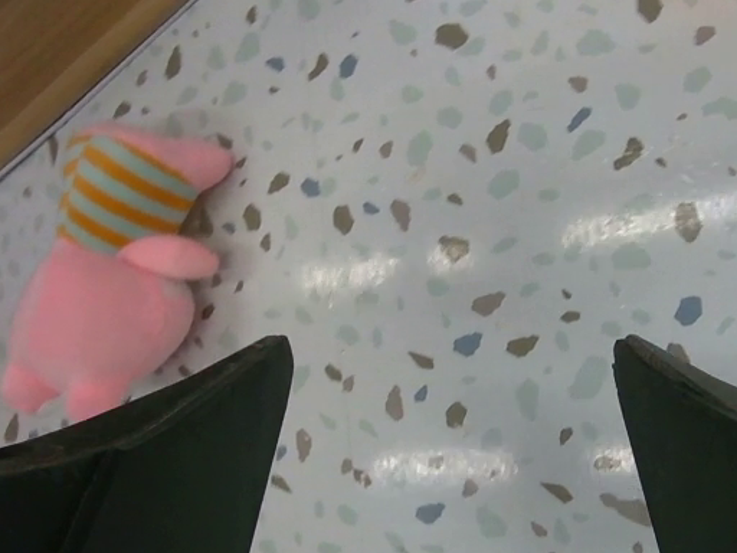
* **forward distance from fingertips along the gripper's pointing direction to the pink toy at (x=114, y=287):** 13 cm
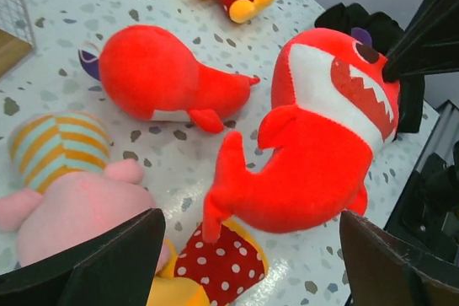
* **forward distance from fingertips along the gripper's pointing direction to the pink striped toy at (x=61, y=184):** 9 cm
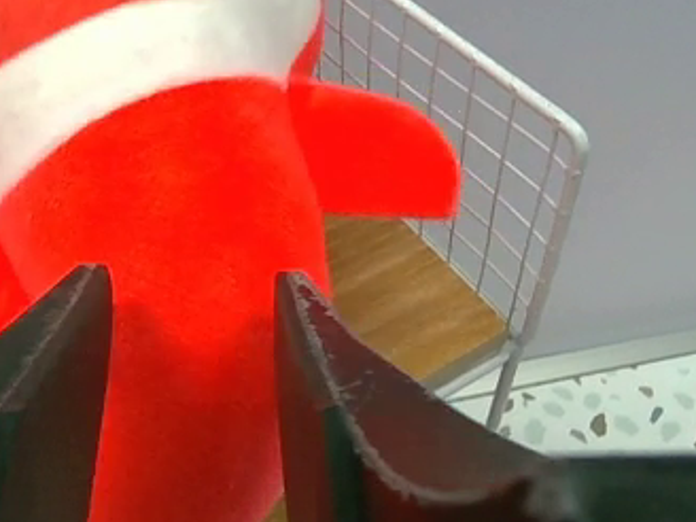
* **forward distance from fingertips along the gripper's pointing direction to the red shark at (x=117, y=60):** 5 cm
